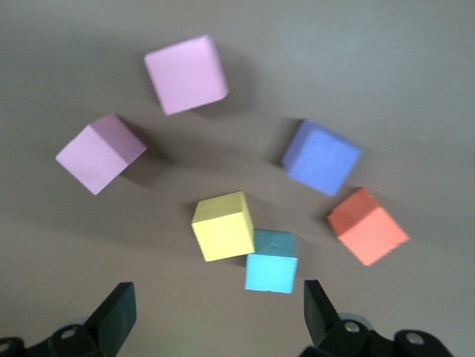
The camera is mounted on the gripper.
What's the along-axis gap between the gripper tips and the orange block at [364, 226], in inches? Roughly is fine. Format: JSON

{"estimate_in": 7}

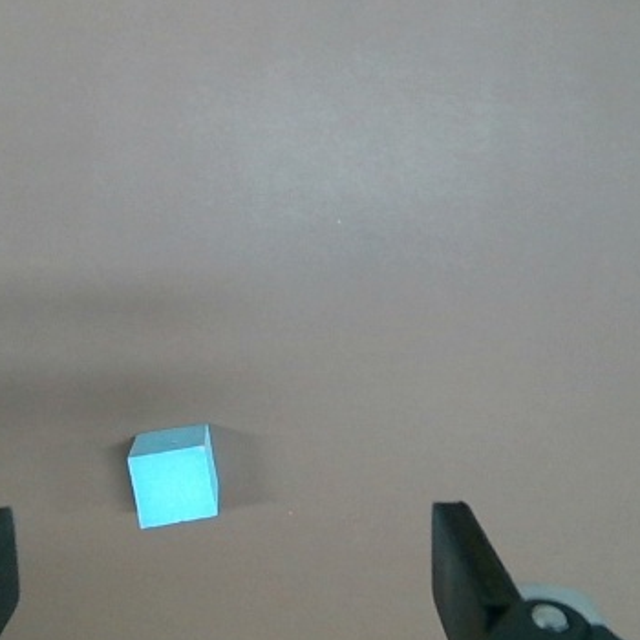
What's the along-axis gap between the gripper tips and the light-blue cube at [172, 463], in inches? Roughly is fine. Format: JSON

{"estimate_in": 15}

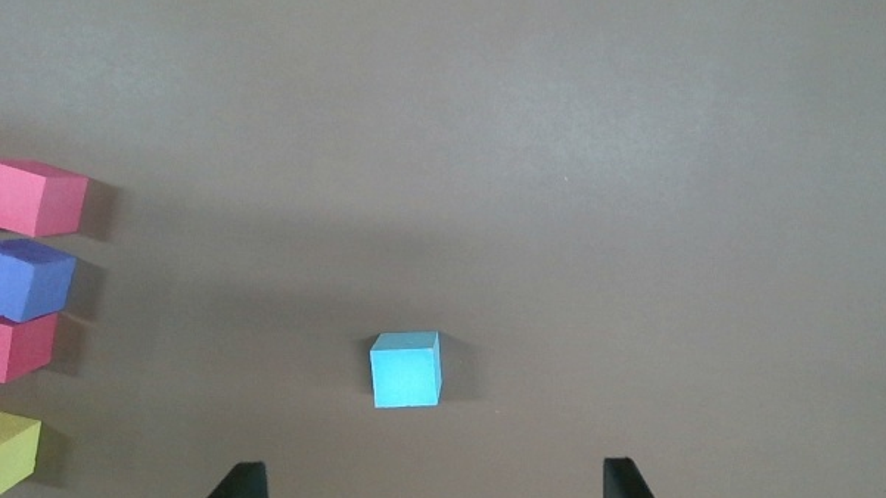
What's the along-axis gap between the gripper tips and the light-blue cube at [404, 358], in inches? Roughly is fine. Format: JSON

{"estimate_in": 15}

